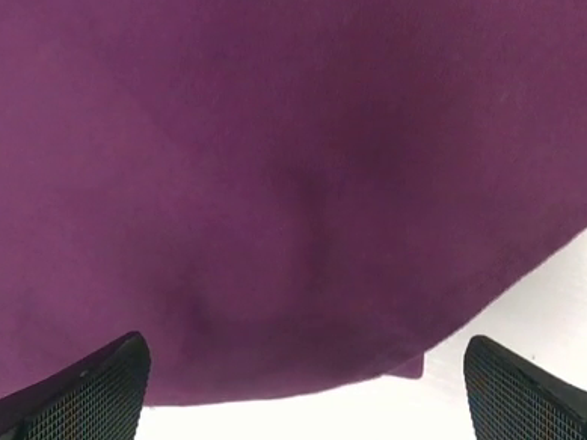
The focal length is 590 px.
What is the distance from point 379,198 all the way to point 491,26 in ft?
0.155

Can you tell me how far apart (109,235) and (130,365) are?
0.159ft

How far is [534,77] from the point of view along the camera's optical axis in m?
0.135

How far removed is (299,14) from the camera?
0.136 m

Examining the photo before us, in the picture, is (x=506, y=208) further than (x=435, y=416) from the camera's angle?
No

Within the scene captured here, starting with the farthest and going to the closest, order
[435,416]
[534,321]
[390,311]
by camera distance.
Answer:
[435,416] → [534,321] → [390,311]

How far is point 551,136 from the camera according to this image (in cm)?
14.1

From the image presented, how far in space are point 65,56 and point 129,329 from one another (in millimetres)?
78

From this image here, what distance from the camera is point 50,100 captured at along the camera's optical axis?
16.0 centimetres

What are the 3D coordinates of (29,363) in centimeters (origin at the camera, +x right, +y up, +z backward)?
(-8.5, -4.6, -18.7)

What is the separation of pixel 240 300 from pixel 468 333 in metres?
0.082

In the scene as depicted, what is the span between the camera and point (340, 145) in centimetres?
14.7

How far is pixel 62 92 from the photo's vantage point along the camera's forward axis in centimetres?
15.8

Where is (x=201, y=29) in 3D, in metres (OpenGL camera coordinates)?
(-0.021, 0.044, -0.142)

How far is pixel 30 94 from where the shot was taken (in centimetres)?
16.1

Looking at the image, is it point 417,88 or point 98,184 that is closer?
point 417,88

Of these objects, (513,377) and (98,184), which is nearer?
(513,377)

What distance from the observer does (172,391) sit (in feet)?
0.582

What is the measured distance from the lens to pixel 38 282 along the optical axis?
0.594 ft

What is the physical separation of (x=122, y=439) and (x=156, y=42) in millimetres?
93

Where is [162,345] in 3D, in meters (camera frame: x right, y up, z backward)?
(-0.039, -0.038, -0.175)

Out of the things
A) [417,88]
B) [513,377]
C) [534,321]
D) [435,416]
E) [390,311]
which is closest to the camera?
[513,377]

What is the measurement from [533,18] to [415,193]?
0.047 metres
